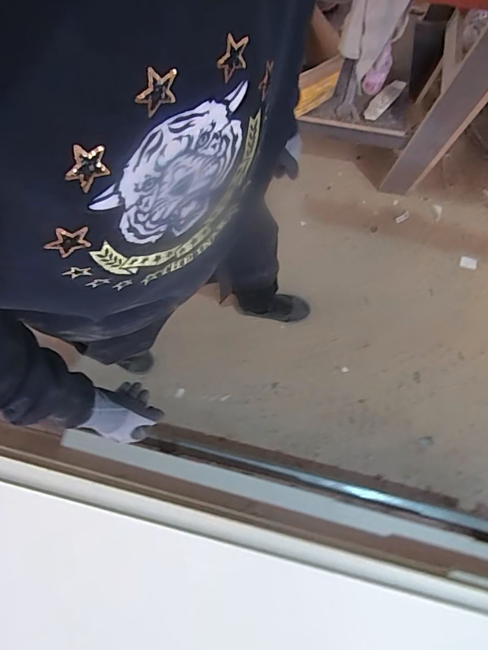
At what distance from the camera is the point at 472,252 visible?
1517 mm

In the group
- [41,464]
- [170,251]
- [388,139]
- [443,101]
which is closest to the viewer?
[170,251]

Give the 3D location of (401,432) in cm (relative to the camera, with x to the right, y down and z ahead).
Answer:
(53.4, 36.1, 145.3)

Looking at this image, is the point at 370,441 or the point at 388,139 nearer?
the point at 388,139

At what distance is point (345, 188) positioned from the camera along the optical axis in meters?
1.581

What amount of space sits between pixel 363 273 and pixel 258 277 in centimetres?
76.3

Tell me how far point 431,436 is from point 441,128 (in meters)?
0.988

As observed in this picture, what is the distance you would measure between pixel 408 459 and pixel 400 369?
29.7 centimetres

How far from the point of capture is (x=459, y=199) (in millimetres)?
1556

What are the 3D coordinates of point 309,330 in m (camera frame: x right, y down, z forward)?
(0.234, 0.018, 1.512)

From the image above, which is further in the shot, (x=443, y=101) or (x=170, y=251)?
(x=443, y=101)

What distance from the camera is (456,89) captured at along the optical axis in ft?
3.537

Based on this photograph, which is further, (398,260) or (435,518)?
(398,260)

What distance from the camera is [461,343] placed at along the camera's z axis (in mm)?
1506

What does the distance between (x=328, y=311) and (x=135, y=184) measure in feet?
4.374

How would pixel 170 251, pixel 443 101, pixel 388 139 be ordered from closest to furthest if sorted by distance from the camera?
pixel 170 251 < pixel 443 101 < pixel 388 139

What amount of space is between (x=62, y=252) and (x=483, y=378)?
5.163ft

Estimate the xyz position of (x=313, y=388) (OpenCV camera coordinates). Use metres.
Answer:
(0.237, 0.216, 1.454)

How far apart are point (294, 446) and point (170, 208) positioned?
1.204 metres

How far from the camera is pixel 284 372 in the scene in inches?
57.07

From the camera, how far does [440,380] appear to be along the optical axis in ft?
4.915

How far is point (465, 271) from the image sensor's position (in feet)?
5.000
